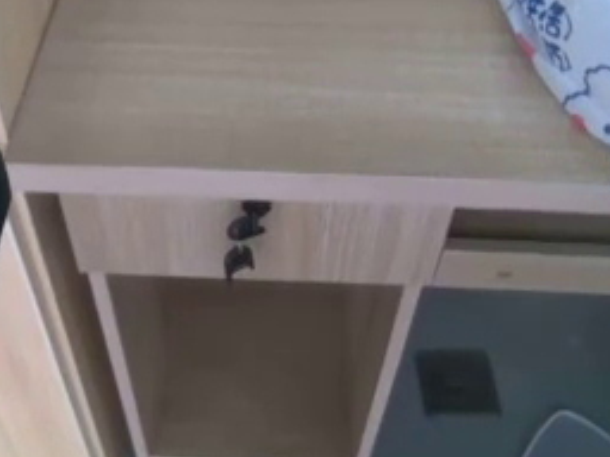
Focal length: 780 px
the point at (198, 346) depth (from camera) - 1127 millimetres.
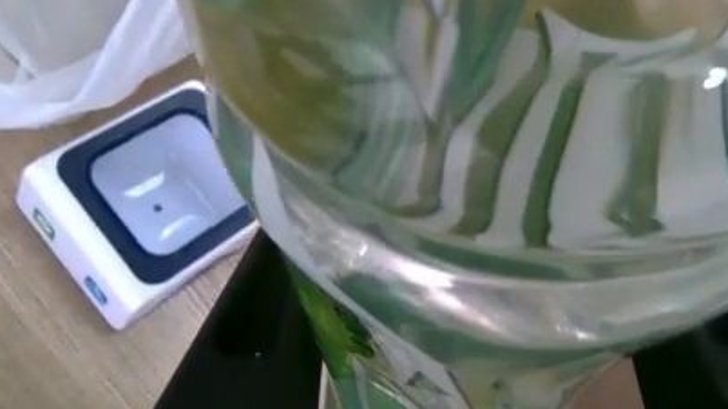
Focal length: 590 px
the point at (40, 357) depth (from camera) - 343 millimetres.
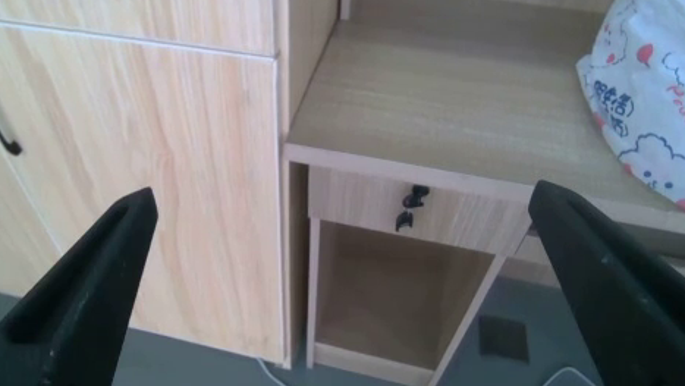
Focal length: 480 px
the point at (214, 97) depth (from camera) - 588 millimetres.
